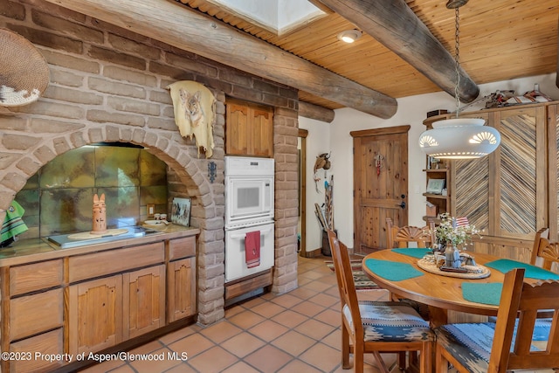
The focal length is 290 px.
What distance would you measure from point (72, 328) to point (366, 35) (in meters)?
3.12

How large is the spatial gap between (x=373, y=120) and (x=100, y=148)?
3920 millimetres

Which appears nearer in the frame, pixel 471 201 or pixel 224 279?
pixel 224 279

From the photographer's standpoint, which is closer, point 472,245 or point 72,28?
point 72,28

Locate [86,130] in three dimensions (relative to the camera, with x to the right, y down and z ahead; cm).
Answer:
(-132, -38, 199)

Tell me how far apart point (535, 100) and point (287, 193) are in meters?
2.90

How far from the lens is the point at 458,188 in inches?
140

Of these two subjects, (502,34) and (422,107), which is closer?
(502,34)

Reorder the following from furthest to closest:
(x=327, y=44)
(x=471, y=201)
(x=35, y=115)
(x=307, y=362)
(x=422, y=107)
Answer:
(x=422, y=107), (x=471, y=201), (x=327, y=44), (x=307, y=362), (x=35, y=115)

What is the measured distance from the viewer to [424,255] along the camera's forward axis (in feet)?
7.50

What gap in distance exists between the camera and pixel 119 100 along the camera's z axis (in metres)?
2.14

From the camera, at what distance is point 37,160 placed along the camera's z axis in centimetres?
181

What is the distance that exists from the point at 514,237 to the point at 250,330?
9.95 feet

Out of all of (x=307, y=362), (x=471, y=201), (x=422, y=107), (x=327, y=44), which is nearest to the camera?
(x=307, y=362)

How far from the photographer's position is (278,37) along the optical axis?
2439 millimetres

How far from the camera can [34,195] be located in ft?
7.52

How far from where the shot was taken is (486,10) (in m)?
2.08

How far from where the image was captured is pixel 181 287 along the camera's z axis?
262cm

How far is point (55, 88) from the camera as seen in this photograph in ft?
6.08

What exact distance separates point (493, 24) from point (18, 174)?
3494 millimetres

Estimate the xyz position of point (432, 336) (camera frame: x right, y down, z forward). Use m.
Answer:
(0.89, 0.87, 1.68)

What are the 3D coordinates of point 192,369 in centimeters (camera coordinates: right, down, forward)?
(-63, 132, 211)

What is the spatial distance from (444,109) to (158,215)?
3857mm
